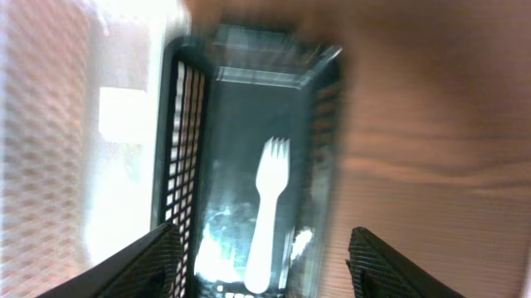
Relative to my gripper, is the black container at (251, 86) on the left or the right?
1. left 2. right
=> 1
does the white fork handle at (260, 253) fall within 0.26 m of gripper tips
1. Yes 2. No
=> 1
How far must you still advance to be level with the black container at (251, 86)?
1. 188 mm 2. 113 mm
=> 1
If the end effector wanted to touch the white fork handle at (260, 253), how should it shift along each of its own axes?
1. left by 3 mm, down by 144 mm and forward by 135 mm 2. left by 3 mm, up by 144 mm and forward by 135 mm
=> 1
